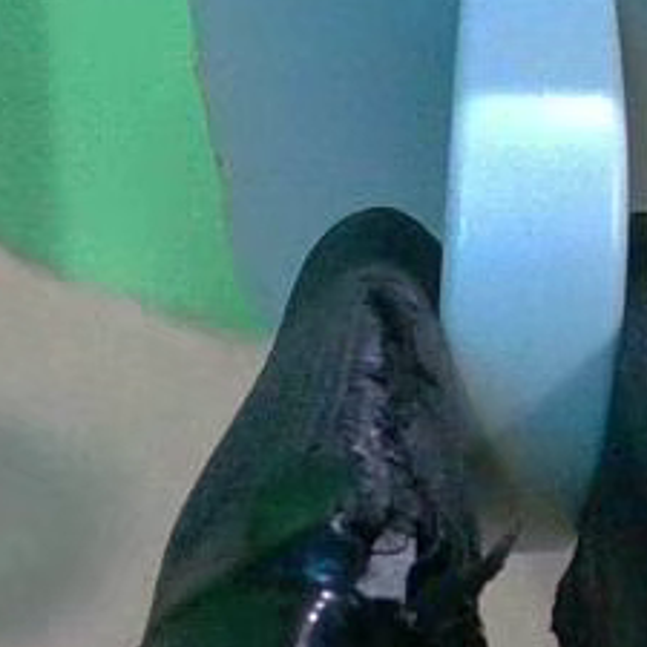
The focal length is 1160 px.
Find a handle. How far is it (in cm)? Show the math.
Location: (536, 231)
Edges: (447, 241), (626, 248)
Apparent size = √((626 − 447)² + (248 − 241)²) = 179 px
Real size ≈ 1.2 cm
Distance from the camera = focal length × real size / apparent size = 1160 × 1.2 / 179 = 7.8 cm
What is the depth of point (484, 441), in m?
0.08
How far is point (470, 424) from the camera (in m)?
0.08
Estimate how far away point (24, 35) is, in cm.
40.1
